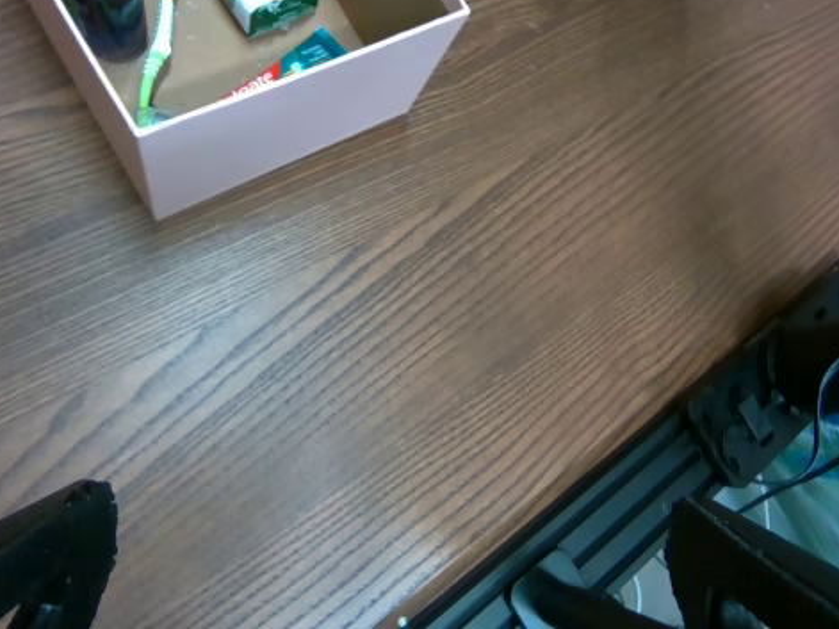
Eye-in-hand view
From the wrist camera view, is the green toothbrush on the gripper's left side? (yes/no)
yes
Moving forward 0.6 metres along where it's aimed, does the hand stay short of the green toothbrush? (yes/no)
no
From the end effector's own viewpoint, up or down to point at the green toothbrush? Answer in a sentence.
For pointing at the green toothbrush, the required shift in the wrist image is up.
